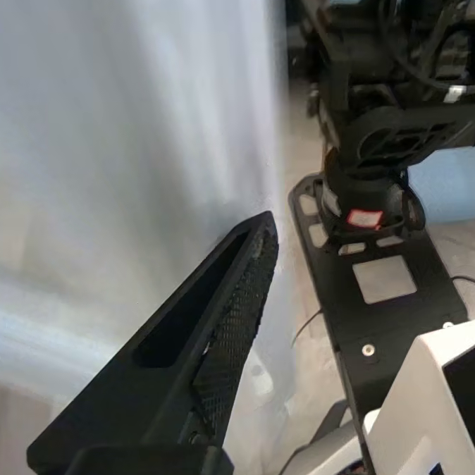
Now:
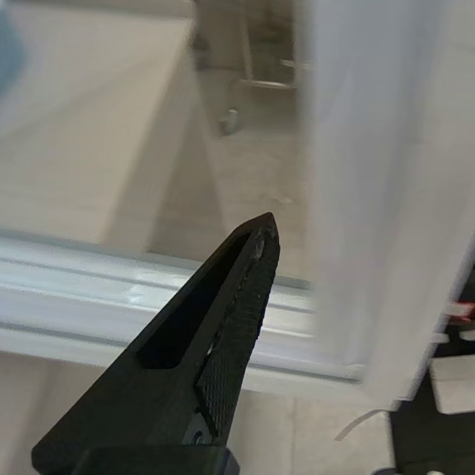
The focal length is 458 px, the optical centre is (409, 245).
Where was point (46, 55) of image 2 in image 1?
out of view
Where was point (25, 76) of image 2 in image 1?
out of view
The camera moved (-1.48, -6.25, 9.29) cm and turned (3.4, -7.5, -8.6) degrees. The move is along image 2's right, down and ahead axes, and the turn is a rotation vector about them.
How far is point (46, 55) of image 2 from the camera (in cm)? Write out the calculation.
Match in image 1: out of view, so can't triangulate
Depth by eye ~ 49.2 cm
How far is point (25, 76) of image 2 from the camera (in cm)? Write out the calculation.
Match in image 1: out of view, so can't triangulate
Depth by eye ~ 45.9 cm
